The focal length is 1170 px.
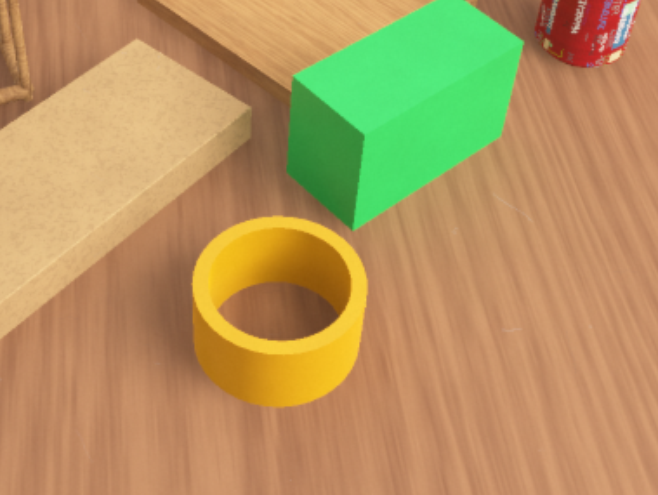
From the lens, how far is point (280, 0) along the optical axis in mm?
850

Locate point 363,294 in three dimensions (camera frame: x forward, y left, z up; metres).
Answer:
(0.623, -0.018, -0.025)

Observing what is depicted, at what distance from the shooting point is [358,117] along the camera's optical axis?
661 millimetres

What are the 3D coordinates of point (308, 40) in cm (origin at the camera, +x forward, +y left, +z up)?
(82.3, 1.5, 14.6)

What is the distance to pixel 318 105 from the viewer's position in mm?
674

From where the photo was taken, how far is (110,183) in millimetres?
688

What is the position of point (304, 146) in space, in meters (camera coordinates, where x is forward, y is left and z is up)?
(0.709, 0.015, 0.061)

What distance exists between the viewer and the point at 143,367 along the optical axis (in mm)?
642

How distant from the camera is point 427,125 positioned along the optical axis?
0.697 metres

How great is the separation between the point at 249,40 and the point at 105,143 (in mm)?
158

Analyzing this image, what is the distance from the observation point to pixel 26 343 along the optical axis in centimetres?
64.7

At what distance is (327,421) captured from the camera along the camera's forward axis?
2.062ft

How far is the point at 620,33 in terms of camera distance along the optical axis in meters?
0.804
